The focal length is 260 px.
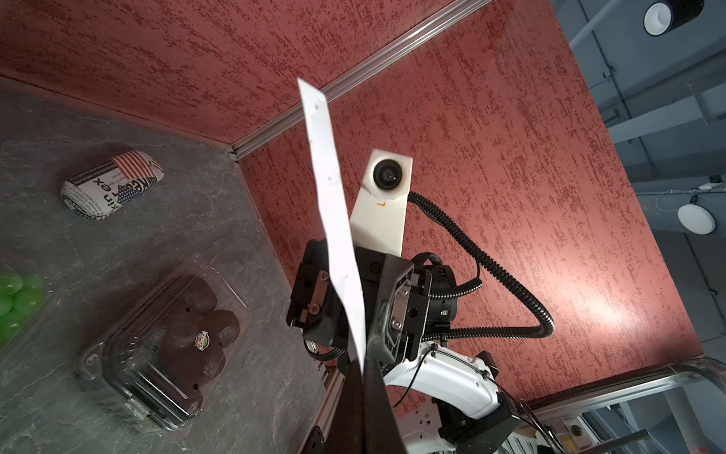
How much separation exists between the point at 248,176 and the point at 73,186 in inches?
20.47

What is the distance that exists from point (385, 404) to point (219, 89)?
675mm

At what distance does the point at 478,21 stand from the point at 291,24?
503mm

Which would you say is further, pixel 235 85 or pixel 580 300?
pixel 580 300

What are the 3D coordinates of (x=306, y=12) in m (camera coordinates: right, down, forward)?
(-0.105, -0.374, 0.482)

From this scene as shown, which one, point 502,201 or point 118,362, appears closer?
point 118,362

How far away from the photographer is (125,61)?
16.29 inches

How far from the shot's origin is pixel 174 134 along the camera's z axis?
59.2 centimetres

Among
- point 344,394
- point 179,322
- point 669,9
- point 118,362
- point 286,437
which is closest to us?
point 344,394

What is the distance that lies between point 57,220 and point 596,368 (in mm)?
1155

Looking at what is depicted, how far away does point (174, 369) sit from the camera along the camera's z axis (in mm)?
322

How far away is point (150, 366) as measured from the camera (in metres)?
0.30

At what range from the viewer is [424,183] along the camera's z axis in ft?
2.46

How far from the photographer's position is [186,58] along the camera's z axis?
18.04 inches

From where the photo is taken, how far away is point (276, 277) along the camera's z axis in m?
0.74

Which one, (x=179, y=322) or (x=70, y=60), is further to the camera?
(x=70, y=60)

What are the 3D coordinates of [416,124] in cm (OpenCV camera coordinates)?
(15.1, -27.4, 74.1)

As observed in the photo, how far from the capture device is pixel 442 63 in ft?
2.34

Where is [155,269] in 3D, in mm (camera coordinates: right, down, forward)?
(-347, 66, 438)

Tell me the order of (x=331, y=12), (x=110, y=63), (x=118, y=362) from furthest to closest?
(x=331, y=12) → (x=110, y=63) → (x=118, y=362)

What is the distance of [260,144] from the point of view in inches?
32.63

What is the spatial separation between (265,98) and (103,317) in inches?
21.41

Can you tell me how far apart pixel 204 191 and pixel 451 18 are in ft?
2.44
